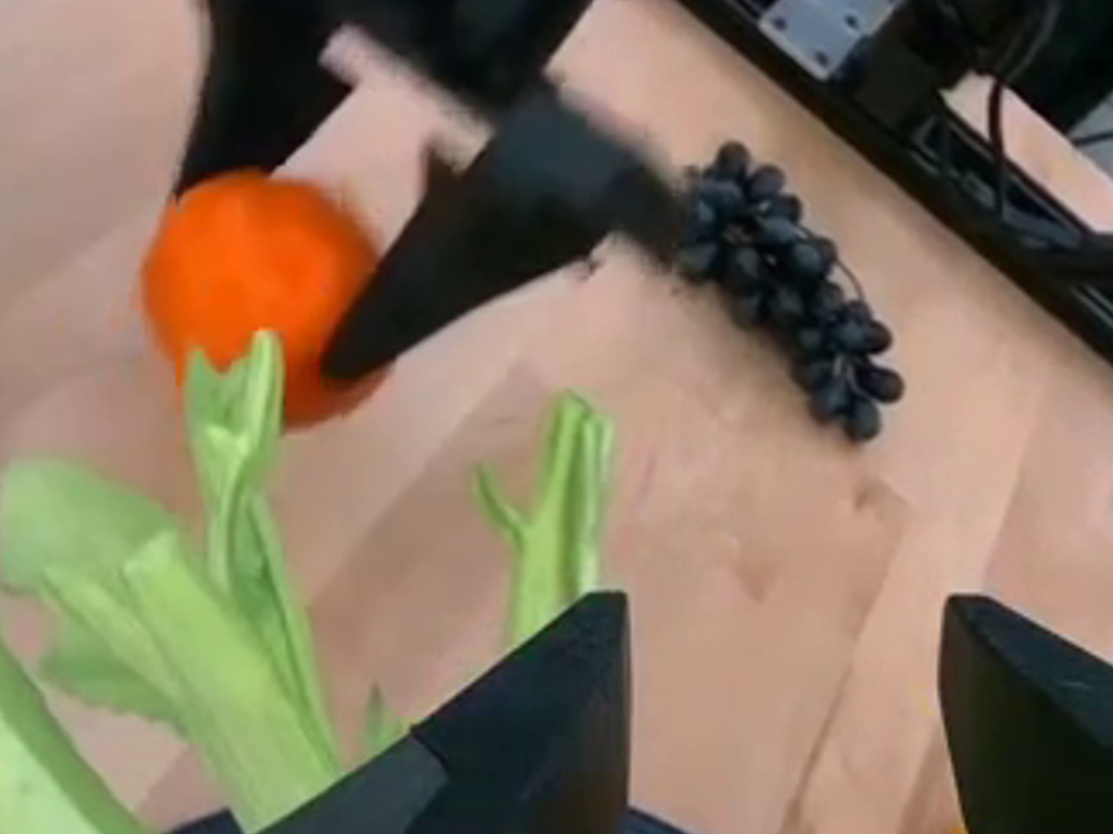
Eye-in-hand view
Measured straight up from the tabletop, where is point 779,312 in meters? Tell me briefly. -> It's 0.023 m up.
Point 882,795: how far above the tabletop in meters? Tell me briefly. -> It's 0.000 m up.
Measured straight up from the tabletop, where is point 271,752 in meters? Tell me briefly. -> It's 0.189 m up.
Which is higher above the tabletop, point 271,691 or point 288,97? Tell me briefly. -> It's point 271,691.
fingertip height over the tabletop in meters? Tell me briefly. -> I'd estimate 0.273 m.
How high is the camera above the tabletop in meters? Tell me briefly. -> The camera is at 0.360 m.
